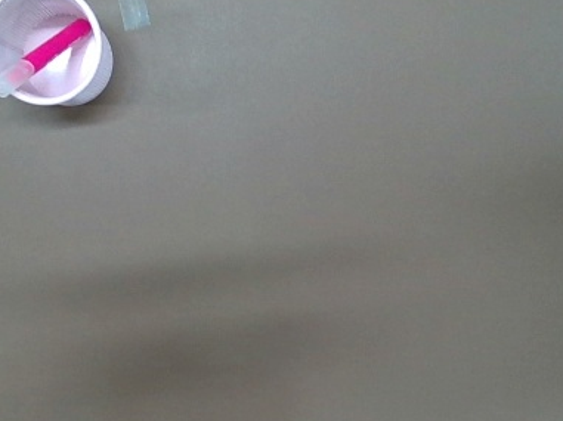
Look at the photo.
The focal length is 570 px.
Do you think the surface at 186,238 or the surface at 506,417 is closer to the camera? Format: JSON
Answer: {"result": "surface at 186,238"}
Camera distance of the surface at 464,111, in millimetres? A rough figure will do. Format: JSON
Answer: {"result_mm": 580}
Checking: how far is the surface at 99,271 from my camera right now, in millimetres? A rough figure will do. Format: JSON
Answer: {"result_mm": 542}
